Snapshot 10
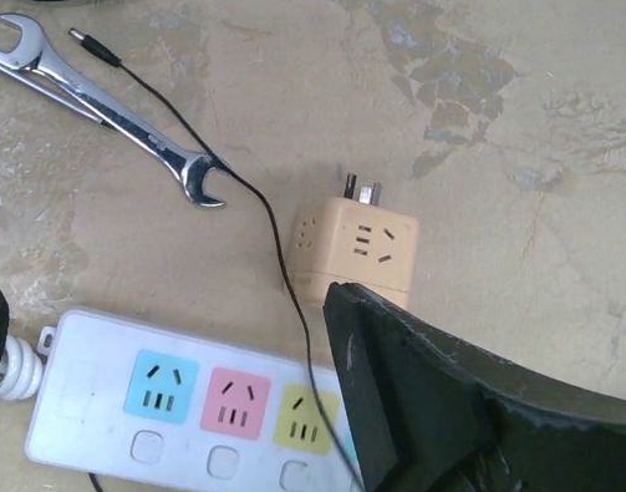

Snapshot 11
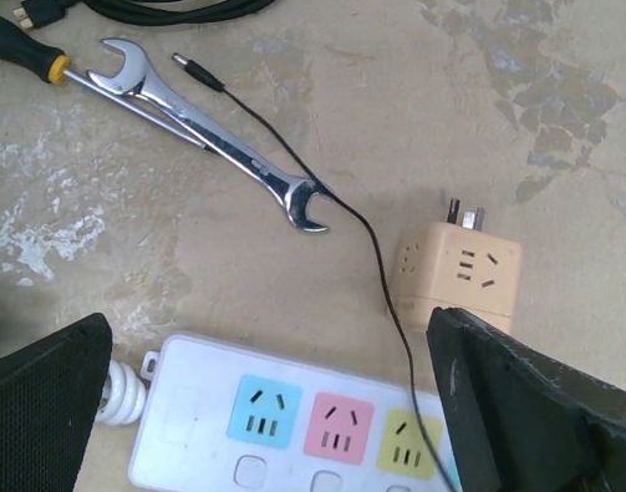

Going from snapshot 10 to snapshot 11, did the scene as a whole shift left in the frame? no
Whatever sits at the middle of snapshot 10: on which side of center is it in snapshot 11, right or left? right
